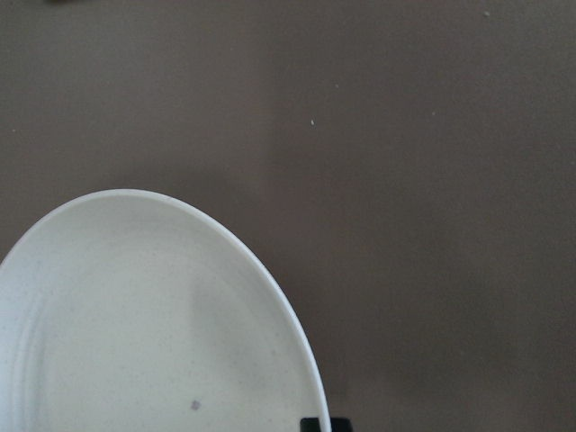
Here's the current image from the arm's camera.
Please report the distance between the lens and the spot at pixel (x=544, y=212). Use centimetres. Reply in plain English.
Close to 16.0 centimetres.
Need depth of the spot at pixel (x=49, y=189) from the camera. Use centimetres. Reply in plain English.
The camera is 27.2 centimetres from the spot at pixel (x=49, y=189).
Estimate how far from the lens the spot at pixel (x=463, y=244) is. Use centimetres. Reply in plain English.
17.0 centimetres, roughly.
What is the depth value of the spot at pixel (x=262, y=29)? Use centimetres. Reply in plain English.
It's 21.8 centimetres away.
Find the distance between the spot at pixel (x=226, y=256) and the camera. Use centimetres. Reply in plain English.
Approximately 19.8 centimetres.
How far would I have to move to get from the spot at pixel (x=143, y=145) to the spot at pixel (x=226, y=256) in a straight line? Use centimetres. Reply in plain English.
I'd say 9.3 centimetres.
How far into the scene is the spot at pixel (x=516, y=158), counting from the camera? Use centimetres. Reply in plain English.
I'd estimate 16.5 centimetres.
